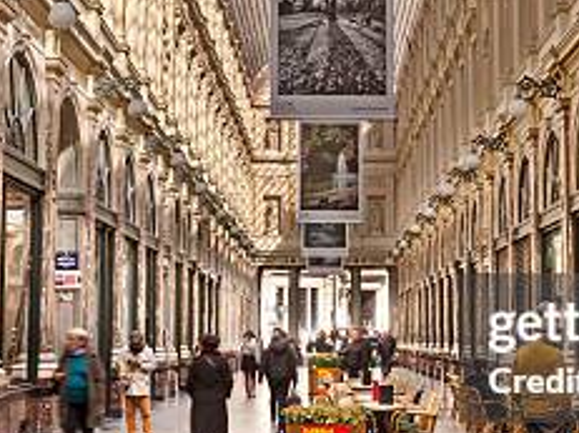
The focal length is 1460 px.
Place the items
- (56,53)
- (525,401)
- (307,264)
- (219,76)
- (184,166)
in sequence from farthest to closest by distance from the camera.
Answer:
1. (307,264)
2. (219,76)
3. (184,166)
4. (56,53)
5. (525,401)

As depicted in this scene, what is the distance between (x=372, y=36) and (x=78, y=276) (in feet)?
21.3

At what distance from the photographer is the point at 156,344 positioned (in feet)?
103

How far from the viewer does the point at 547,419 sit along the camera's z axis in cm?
1222

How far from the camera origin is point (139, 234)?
28652 millimetres

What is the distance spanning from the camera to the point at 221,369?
15.2 m

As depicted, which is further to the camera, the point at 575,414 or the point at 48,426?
the point at 48,426

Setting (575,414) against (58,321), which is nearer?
(575,414)

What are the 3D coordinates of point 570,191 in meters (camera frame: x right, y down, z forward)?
(4.29, -0.38, 22.19)

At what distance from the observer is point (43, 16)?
19511 mm

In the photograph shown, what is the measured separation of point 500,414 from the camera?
18.0 metres

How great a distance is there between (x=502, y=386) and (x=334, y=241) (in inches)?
1238

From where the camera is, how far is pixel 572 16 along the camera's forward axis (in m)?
21.9

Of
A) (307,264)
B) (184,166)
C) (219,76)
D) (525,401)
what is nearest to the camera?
(525,401)

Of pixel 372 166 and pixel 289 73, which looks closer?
pixel 289 73

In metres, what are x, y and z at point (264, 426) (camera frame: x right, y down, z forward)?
(-0.41, 3.49, 24.29)

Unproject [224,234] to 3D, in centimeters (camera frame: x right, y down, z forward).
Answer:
(-232, 62, 5210)

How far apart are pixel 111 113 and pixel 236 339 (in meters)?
35.4

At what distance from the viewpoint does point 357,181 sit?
129 ft

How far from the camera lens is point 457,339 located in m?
37.0

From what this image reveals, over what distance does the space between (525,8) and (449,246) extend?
14470 millimetres

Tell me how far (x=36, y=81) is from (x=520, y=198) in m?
11.5

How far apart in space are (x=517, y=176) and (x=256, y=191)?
155 feet
